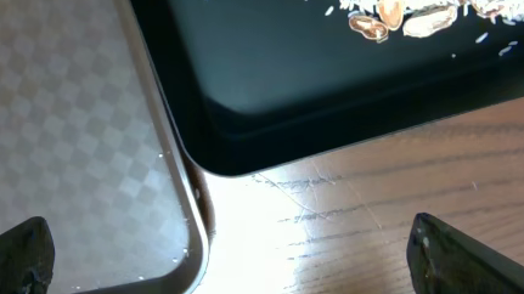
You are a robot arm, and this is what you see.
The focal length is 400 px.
Query: left shift needed to align gripper with the black tray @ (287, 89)? (yes/no)
Result: No
Query: Along the approach direction, how far is the black tray past the fingertips, in cm?
Result: 14.3 centimeters
